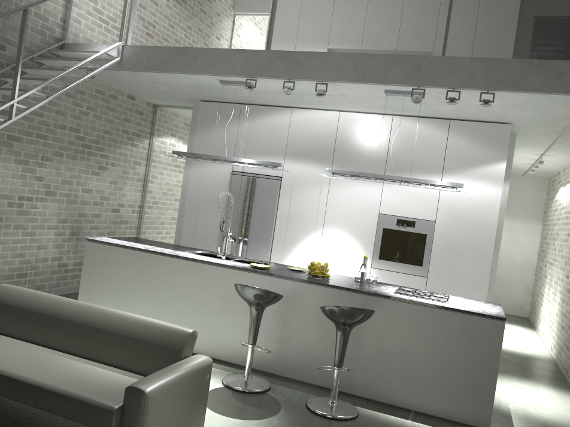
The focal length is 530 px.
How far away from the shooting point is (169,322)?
18.3 ft

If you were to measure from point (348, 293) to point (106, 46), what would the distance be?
4.20 m

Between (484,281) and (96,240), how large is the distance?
453 cm

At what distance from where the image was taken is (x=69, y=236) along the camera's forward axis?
727 cm

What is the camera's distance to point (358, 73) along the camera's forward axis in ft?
17.7

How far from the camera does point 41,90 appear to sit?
6447 millimetres

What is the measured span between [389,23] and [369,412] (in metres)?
6.65

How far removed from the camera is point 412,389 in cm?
474

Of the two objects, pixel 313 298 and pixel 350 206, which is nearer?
pixel 313 298

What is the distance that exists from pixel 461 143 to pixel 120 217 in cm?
514

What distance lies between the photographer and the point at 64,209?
7101 mm

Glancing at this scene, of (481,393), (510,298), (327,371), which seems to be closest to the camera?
(481,393)

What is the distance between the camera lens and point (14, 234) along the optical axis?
637 centimetres

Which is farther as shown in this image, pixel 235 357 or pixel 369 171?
pixel 369 171

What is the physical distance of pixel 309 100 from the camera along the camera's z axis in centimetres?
662

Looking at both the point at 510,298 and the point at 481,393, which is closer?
the point at 481,393

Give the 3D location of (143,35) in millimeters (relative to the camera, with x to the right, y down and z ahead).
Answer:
(-2190, -2755, 8165)

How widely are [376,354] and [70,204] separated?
464 cm

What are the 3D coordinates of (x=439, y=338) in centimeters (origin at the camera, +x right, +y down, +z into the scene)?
(135, 110, 468)

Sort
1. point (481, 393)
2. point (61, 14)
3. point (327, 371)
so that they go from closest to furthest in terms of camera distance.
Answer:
point (481, 393), point (327, 371), point (61, 14)

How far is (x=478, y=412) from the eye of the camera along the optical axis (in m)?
4.56

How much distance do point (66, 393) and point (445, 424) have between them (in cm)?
311

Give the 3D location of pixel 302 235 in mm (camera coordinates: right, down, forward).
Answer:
(236, 300, 7111)
